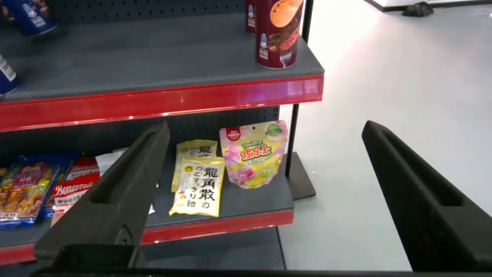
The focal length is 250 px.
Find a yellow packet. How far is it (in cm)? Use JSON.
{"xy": [197, 196], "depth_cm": 70.5}
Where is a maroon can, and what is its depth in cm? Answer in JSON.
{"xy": [279, 14], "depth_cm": 33.6}
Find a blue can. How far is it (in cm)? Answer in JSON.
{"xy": [34, 11], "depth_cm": 43.9}
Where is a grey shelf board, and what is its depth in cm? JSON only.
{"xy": [177, 52], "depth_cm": 44.5}
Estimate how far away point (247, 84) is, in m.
0.37
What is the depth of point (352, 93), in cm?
194.1
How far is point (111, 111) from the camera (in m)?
0.36
